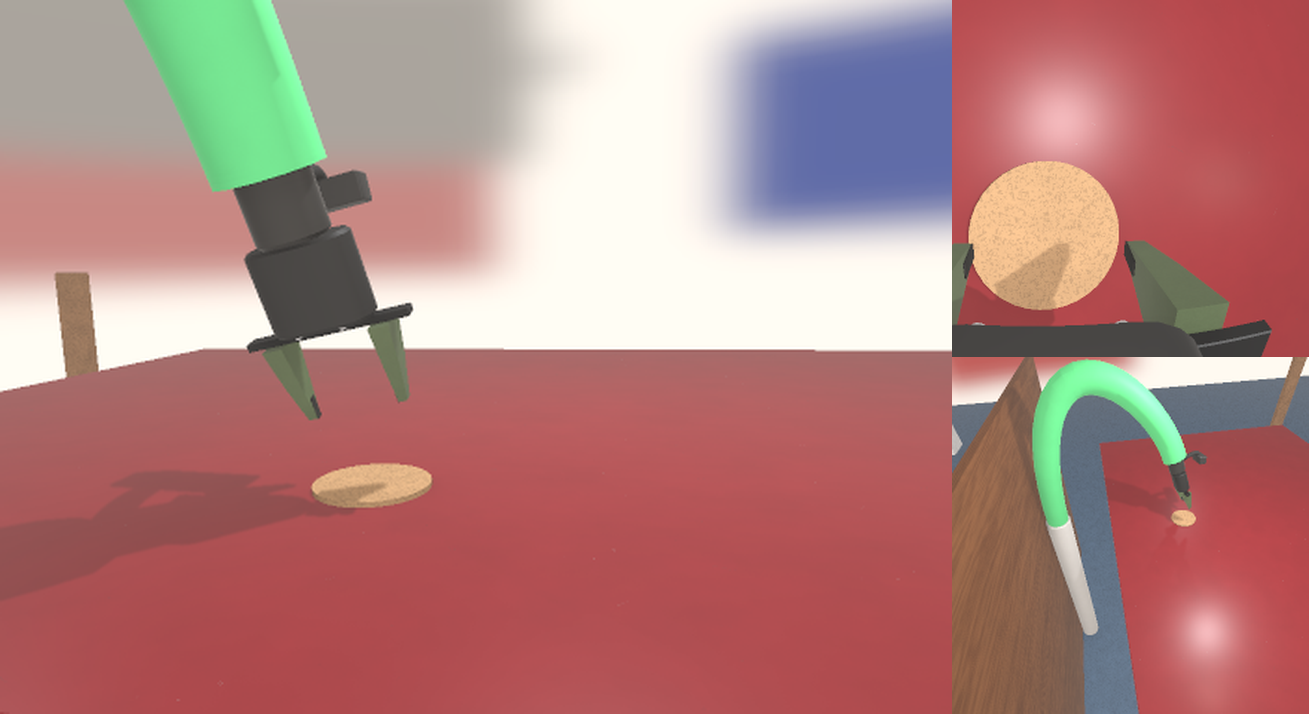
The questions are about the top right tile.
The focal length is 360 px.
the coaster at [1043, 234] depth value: 201mm
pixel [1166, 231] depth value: 240mm
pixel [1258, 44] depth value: 272mm
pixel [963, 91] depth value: 182mm
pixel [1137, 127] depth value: 227mm
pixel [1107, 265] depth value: 219mm
